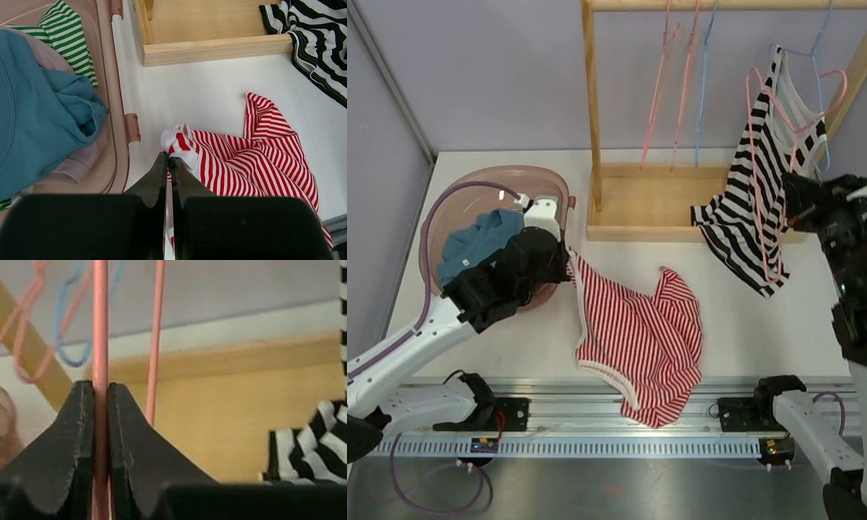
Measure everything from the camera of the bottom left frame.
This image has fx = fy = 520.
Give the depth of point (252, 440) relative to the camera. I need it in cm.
~68.3 cm.
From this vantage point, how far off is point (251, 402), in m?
~0.719 m.
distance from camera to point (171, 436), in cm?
~72.8 cm.
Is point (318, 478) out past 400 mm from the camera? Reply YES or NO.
YES.
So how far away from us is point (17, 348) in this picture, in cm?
~59.0 cm.
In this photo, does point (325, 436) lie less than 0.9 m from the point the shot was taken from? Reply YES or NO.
YES.
